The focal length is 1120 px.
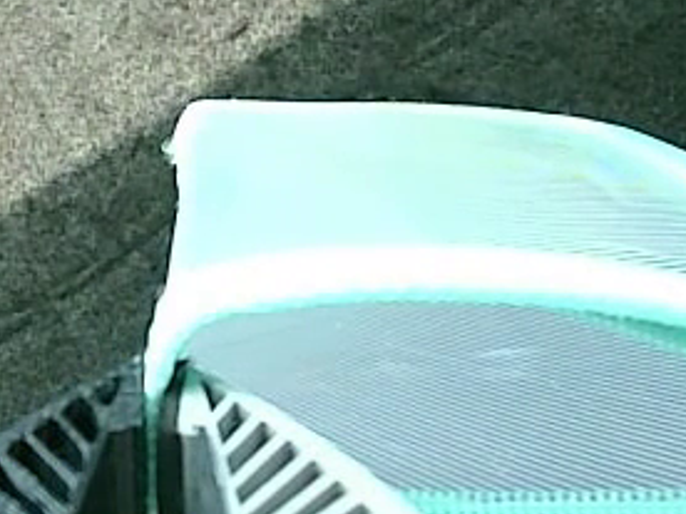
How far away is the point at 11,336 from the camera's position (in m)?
0.353

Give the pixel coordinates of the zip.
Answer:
[630,512]

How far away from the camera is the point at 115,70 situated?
14.42 inches

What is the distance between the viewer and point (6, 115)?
37.0 cm

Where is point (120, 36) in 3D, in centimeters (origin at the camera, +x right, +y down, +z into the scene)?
(-7.4, -7.4, 36.9)

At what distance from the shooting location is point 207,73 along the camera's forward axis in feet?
1.181

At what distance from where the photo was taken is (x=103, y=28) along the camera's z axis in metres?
0.371

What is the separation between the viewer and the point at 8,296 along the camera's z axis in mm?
355

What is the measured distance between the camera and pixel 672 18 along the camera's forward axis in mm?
337

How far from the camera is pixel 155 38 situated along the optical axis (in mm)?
366

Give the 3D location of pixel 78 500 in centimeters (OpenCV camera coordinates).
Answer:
(-2.7, 2.5, 11.3)
